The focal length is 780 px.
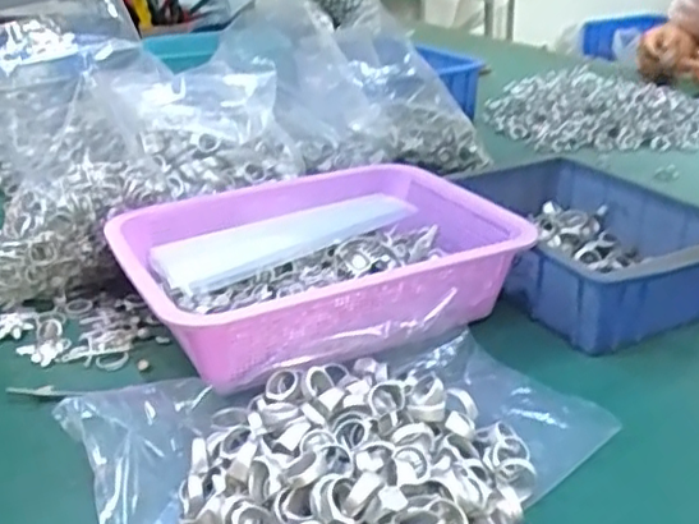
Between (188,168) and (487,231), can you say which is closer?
(487,231)

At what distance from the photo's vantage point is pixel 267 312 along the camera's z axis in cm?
50.6

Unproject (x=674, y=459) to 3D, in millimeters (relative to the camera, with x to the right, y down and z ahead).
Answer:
(200, 122, 489)

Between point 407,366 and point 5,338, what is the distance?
327mm

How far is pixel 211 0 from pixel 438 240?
1129 mm

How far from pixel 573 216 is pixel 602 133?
35.1 cm

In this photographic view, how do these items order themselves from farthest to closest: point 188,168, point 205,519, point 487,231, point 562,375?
point 188,168 > point 487,231 > point 562,375 > point 205,519

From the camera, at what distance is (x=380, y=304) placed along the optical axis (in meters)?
0.601

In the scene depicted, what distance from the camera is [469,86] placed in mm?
1153

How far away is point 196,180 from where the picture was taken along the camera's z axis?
0.785 m

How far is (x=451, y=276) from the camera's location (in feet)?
2.007

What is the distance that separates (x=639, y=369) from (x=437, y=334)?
149 mm

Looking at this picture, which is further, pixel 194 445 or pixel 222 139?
pixel 222 139

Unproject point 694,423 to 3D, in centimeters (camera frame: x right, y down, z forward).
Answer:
(22.7, 10.6, 52.2)

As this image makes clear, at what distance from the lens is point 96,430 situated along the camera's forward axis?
465 millimetres

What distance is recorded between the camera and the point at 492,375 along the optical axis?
0.559 metres

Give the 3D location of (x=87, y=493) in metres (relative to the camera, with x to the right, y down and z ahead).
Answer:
(-0.155, 0.137, 0.456)

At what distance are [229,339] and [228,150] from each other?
1.122ft

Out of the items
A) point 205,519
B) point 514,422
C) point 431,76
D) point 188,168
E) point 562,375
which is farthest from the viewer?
point 431,76

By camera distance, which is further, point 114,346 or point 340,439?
point 114,346

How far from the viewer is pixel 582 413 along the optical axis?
1.675 feet

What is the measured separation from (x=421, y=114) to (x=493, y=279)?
41.1cm

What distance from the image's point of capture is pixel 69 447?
49.3 centimetres
